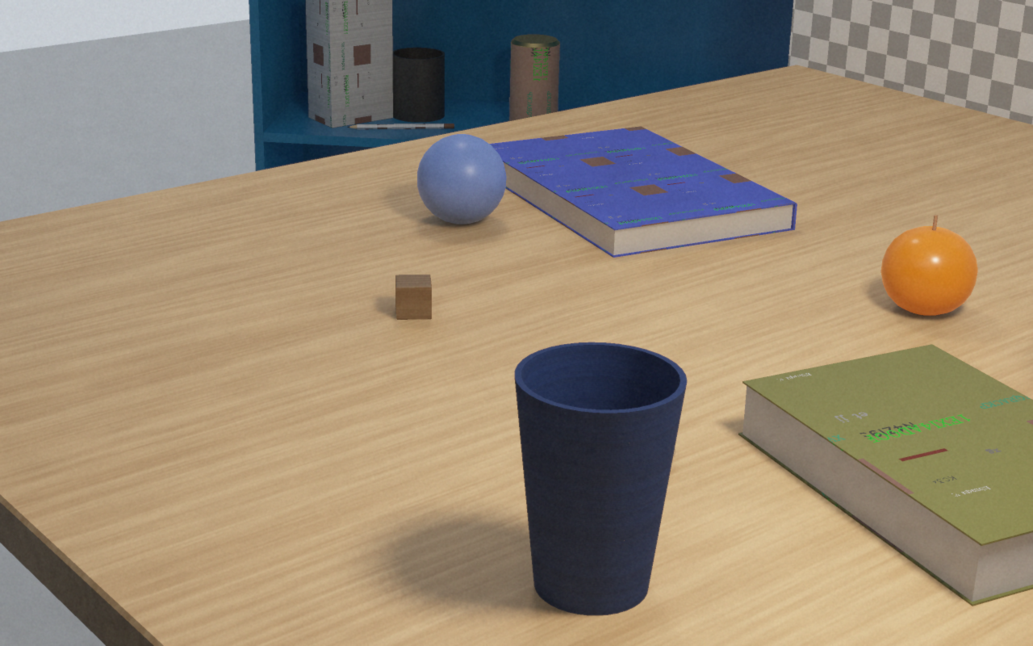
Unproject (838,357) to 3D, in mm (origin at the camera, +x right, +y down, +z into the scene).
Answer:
(198, 21, 999)

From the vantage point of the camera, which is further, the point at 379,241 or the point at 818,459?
the point at 379,241

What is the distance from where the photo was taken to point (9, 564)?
2364mm

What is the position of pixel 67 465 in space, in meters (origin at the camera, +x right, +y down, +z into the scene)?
(-0.234, 0.074, 0.845)

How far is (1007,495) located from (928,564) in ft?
0.17

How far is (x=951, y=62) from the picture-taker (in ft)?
5.16

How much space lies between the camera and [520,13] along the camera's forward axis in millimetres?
2309

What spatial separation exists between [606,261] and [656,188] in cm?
11.5

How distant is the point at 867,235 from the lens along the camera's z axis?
1.21 m

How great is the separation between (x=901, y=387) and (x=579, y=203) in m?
0.38

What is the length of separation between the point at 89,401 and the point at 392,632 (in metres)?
0.29

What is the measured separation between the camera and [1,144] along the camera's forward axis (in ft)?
14.26

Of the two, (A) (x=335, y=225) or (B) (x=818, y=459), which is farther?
(A) (x=335, y=225)

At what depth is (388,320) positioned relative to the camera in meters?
1.04

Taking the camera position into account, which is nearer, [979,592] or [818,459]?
[979,592]

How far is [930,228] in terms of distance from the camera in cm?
105.6

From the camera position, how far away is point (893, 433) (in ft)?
2.71
